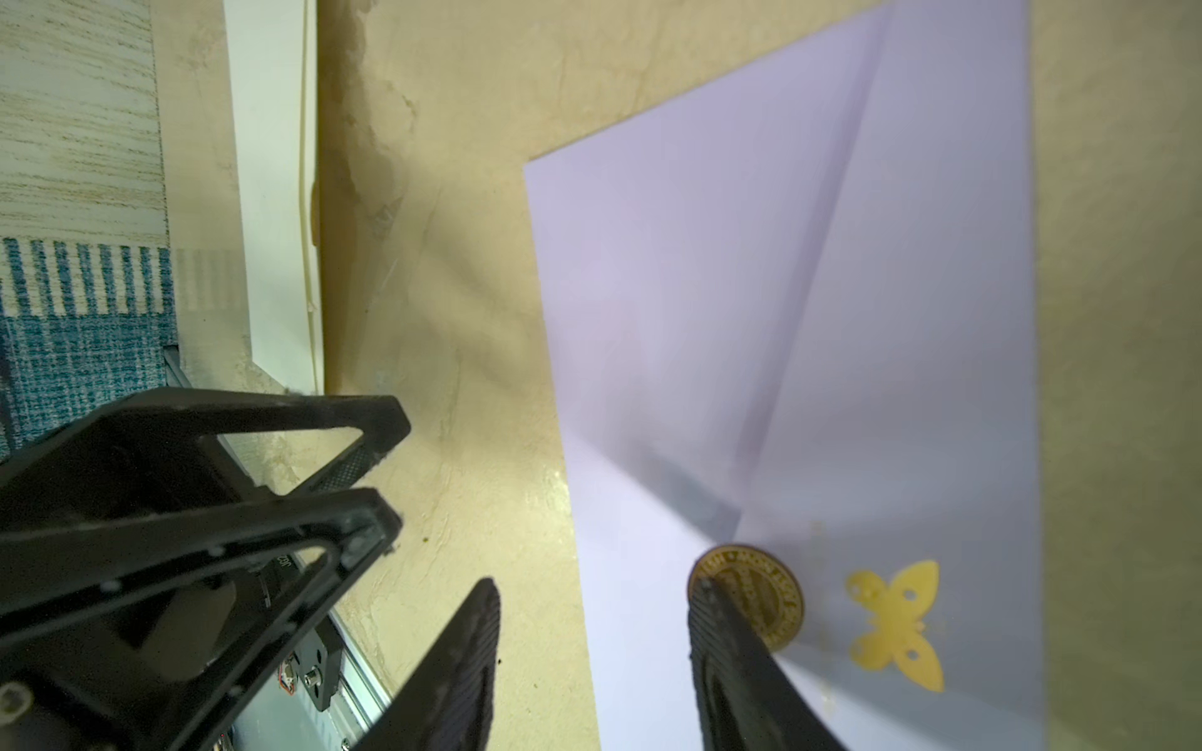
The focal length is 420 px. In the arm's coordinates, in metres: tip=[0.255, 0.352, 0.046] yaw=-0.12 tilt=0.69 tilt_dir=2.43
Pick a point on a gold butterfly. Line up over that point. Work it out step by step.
Gold butterfly: at (899, 603)
Spot straight below the gripper: (660, 549)
Error right in the image ≈ 0.056 m
Error up in the image ≈ 0.006 m (measured parallel to the ground, though from here the point appears below the landing spot)
Image right, in the arm's axes = (cos(yaw), sin(yaw)) = (cos(-0.12), sin(-0.12)) = (0.993, -0.120)
Image up, in the arm's axes = (-sin(yaw), cos(yaw)) = (0.120, 0.993)
Move = error right * image right + error up * image up = 0.056 * (0.993, -0.120) + 0.006 * (0.120, 0.993) = (0.056, -0.001) m
New position = tip + move = (0.255, 0.352) + (0.056, -0.001) = (0.311, 0.351) m
Length of the move = sqrt(0.056^2 + (-0.001)^2) = 0.056 m
Lined up to begin with (within 0.02 m)? 0.056 >= 0.02, so no
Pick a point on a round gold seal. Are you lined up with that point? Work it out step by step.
Round gold seal: at (753, 577)
Spot straight below the gripper: (660, 549)
Error right in the image ≈ 0.026 m
Error up in the image ≈ 0.002 m
Image right, in the arm's axes = (cos(yaw), sin(yaw)) = (cos(-0.12), sin(-0.12)) = (0.993, -0.120)
Image up, in the arm's axes = (-sin(yaw), cos(yaw)) = (0.120, 0.993)
Move = error right * image right + error up * image up = 0.026 * (0.993, -0.120) + 0.002 * (0.120, 0.993) = (0.026, -0.001) m
New position = tip + move = (0.255, 0.352) + (0.026, -0.001) = (0.281, 0.351) m
Length of the move = sqrt(0.026^2 + (-0.001)^2) = 0.026 m
Lined up (within 0.02 m)? 0.026 >= 0.02, so no
